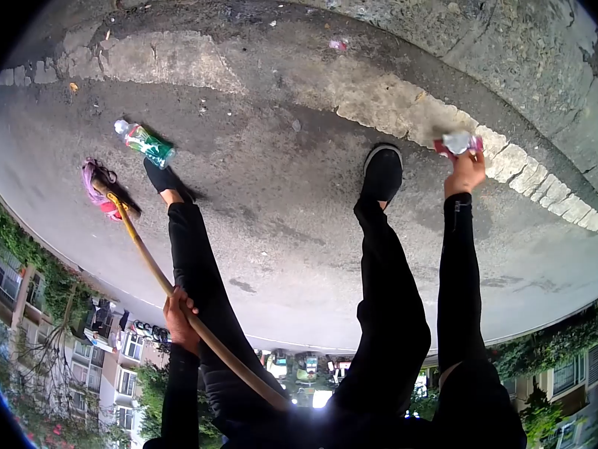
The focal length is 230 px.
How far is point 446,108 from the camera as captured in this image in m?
0.385

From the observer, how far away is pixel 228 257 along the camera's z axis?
114.0cm

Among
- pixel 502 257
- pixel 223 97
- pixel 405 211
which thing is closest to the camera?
pixel 223 97

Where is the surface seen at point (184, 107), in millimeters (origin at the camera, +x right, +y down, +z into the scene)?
(-306, -308, 494)

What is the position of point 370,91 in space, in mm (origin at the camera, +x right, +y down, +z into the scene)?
(142, -279, 402)

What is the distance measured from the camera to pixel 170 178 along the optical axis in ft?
2.163

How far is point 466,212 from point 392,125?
25.4cm

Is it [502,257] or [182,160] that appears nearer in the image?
[182,160]

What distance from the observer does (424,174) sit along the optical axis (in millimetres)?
552

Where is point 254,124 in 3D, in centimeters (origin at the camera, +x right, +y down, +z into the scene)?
(-11.2, -24.6, 51.9)

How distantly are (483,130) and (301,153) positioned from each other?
1.591 feet

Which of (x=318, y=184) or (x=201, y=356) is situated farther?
(x=318, y=184)

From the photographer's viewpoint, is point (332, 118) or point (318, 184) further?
point (318, 184)

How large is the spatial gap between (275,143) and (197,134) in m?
0.229

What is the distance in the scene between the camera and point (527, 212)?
56.7 cm

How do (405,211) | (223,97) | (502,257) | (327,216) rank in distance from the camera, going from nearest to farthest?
1. (223,97)
2. (405,211)
3. (327,216)
4. (502,257)

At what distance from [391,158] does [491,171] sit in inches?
13.38

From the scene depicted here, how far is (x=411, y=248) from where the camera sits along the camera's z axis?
846 millimetres

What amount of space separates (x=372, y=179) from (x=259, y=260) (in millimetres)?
746

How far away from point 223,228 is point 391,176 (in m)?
0.680

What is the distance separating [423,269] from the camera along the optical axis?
973 mm

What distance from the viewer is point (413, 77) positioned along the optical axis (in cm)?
35.6

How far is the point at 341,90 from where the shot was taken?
1.363 ft
